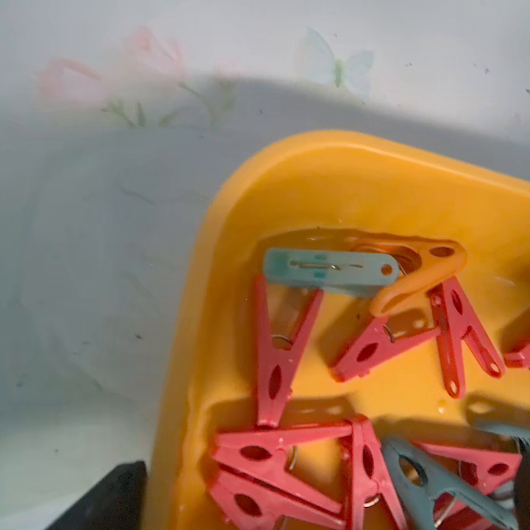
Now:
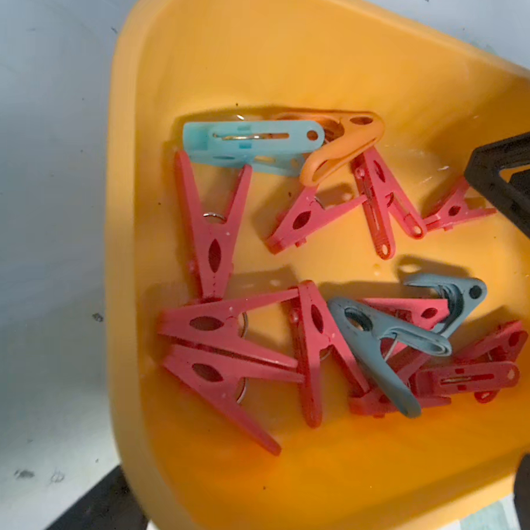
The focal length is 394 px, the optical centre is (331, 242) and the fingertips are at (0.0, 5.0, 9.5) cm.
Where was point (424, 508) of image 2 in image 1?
out of view
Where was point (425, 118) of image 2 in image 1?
[517, 248]
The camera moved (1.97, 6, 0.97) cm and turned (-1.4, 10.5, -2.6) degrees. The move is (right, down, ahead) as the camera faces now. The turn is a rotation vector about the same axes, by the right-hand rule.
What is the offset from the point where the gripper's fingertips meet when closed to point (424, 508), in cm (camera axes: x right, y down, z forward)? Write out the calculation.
Same point in image 1: out of view, so can't triangulate
Estimated depth ≈ 11.8 cm
Right of the camera ≈ 2.8 cm
Down from the camera ≈ 7.5 cm
Offset = (right, down, depth) − fingertips = (2.8, 7.5, 11.8) − (0.0, 5.0, 9.5) = (2.8, 2.5, 2.3) cm
Between the fingers? no
